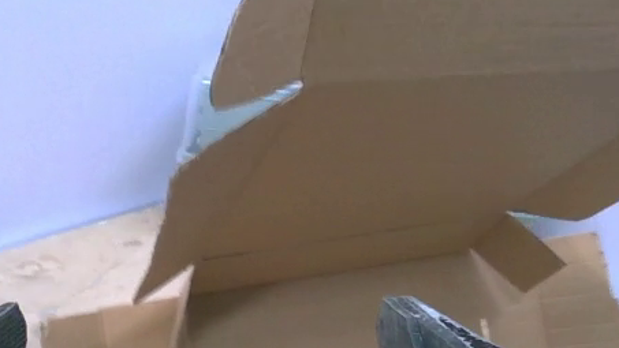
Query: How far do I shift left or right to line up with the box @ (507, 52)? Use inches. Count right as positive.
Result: 4.6
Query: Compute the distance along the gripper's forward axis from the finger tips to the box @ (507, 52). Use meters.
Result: 0.128
